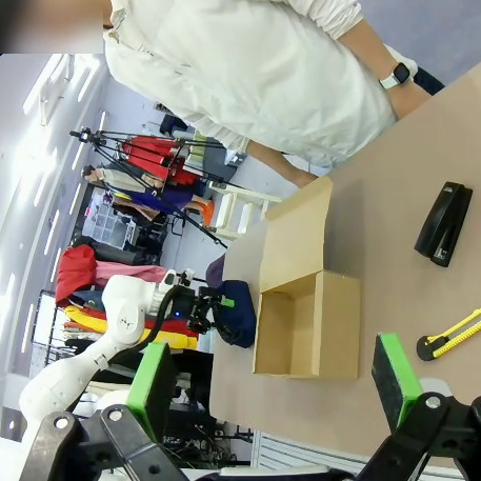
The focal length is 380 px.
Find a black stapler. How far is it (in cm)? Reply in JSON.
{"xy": [438, 238], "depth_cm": 49.2}
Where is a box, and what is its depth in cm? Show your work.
Pixel: (295, 323)
Edges: (304, 377), (315, 180)
Size in the image = sqrt((315 - 304)^2 + (377 - 180)^2) = 197 px
Real size ≈ 40.5 cm
Distance = focal length * real size / size in the image = 380 * 40.5 / 197 = 78.1 cm
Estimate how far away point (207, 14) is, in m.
0.560
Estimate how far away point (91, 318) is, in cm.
194.5
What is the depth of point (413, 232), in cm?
58.7
